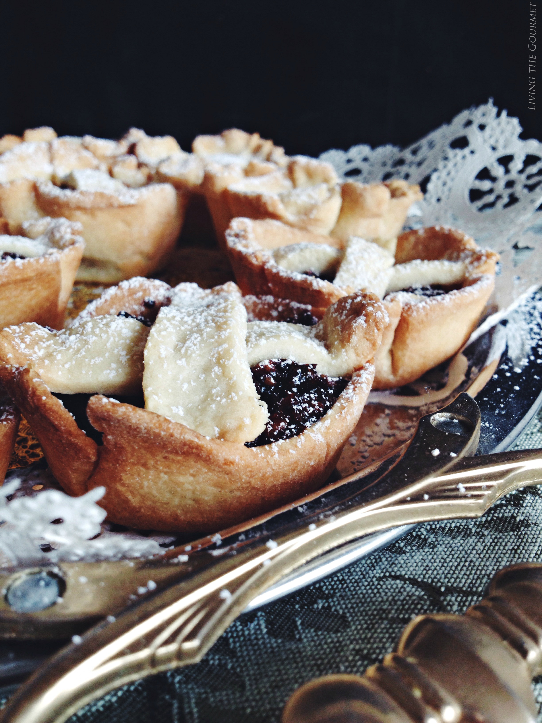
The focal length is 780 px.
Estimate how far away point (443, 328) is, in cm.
21.4
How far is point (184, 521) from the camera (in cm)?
16.6
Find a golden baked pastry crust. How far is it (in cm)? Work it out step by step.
Pixel: (405, 311)
Edge pixels: (227, 253), (479, 316)
Span in pixels = sqrt((479 - 227)^2 + (316 - 253)^2) = 260 px
True span ≈ 7.2 cm
Distance from the camera = focal length * true span / span in pixels = 780 * 7.2 / 260 = 21.6 cm
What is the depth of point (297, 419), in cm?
16.9
